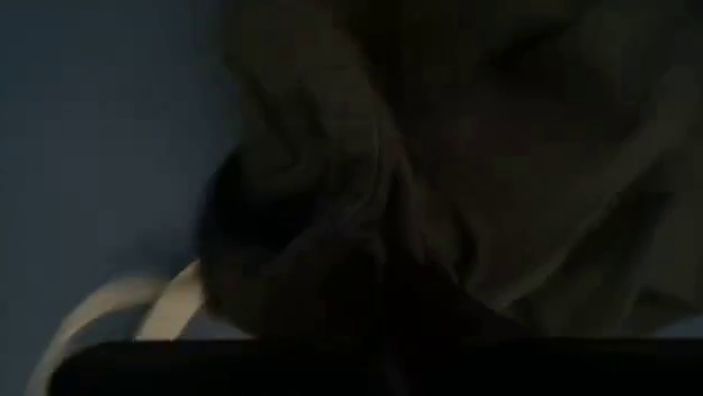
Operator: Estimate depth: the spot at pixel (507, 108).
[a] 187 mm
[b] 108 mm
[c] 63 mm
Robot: a
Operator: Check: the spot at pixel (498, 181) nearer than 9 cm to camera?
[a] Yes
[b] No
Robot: b
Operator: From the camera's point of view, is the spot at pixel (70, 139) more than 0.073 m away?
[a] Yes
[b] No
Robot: a
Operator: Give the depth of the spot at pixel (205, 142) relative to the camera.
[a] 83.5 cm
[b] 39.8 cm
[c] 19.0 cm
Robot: c
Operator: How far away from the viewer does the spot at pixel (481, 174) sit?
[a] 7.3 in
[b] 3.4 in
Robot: a
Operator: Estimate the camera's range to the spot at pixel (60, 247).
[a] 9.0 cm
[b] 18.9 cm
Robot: b
